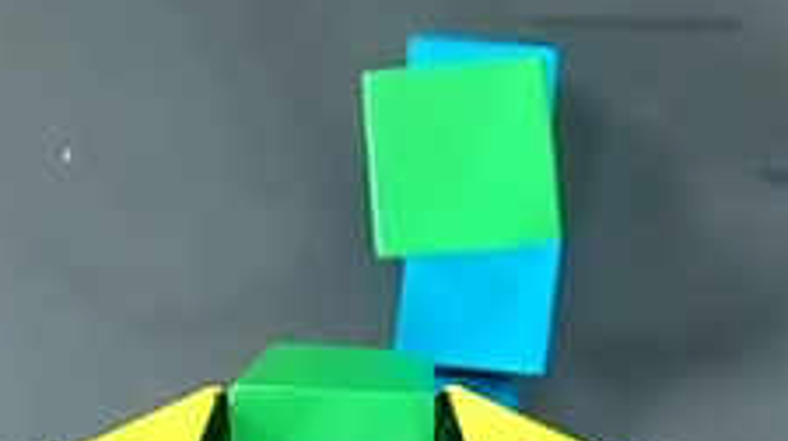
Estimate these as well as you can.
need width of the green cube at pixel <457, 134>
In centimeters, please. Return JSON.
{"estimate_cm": 2.9}
